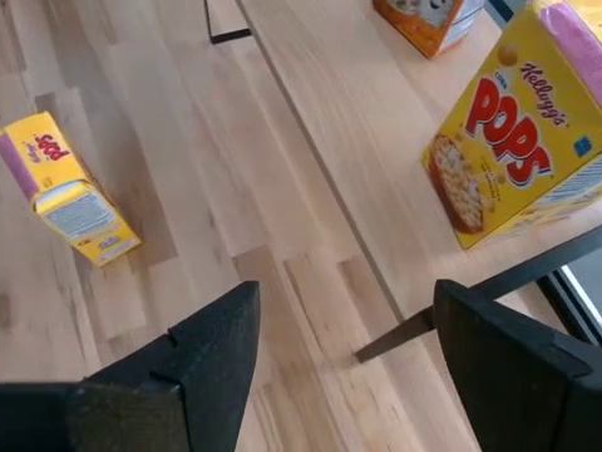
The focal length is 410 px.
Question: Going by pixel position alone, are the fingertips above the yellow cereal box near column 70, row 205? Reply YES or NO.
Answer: NO

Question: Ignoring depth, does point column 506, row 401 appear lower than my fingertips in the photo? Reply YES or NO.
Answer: YES

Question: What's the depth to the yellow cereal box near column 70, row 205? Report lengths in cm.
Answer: around 27.5 centimeters

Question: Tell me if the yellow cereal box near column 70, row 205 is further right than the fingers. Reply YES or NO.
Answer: NO

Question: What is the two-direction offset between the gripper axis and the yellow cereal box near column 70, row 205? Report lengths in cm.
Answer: left by 17.6 centimeters; down by 2.7 centimeters

